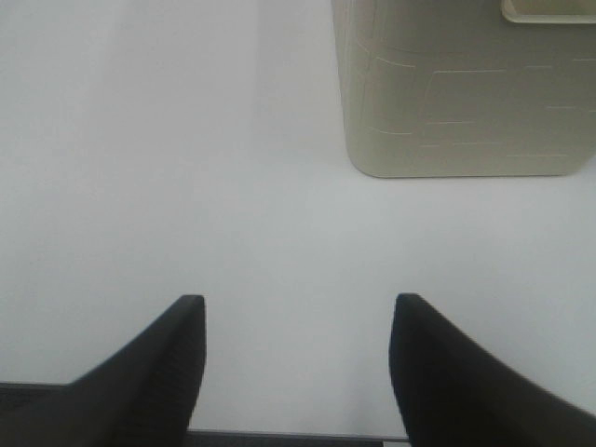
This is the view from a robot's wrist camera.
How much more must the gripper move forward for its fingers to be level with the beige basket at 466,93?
I'd say 21.6 cm.

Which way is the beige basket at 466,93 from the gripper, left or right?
Right.

